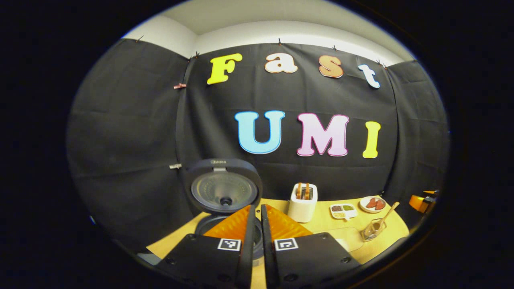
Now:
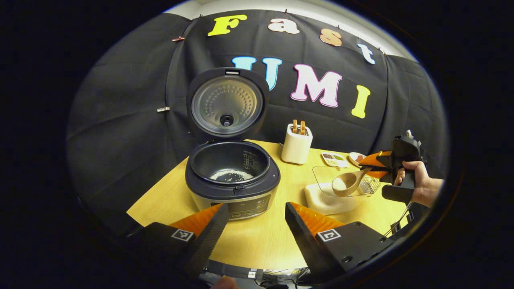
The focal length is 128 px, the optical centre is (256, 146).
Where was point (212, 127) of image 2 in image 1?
[214, 205]
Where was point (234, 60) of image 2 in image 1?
[237, 116]
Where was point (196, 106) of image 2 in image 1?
[196, 191]
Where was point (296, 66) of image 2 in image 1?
[300, 116]
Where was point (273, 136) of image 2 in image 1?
[282, 193]
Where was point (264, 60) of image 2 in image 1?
[266, 114]
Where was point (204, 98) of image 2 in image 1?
[201, 186]
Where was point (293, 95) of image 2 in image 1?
[299, 151]
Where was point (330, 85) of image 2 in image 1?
[337, 132]
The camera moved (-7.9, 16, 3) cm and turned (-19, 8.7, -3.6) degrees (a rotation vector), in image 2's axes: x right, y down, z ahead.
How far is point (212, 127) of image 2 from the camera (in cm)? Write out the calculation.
Same point in image 1: (214, 205)
Lens distortion: too large to triangulate
Depth by eye ≈ 38.3 cm
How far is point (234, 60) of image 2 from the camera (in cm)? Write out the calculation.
Same point in image 1: (237, 116)
Lens distortion: too large to triangulate
Depth by eye ≈ 67.1 cm
